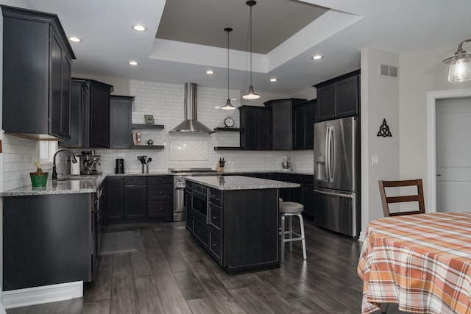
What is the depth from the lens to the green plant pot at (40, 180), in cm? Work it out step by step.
Edge pixels: (30, 177), (47, 177)
Physical size parallel to the image plane ~ 16.8 cm
Apparent size = 47 - 30 = 17 px
Focal length ~ 300 px
Depth = focal length * physical size / apparent size = 300 * 16.8 / 17 = 296.5 cm
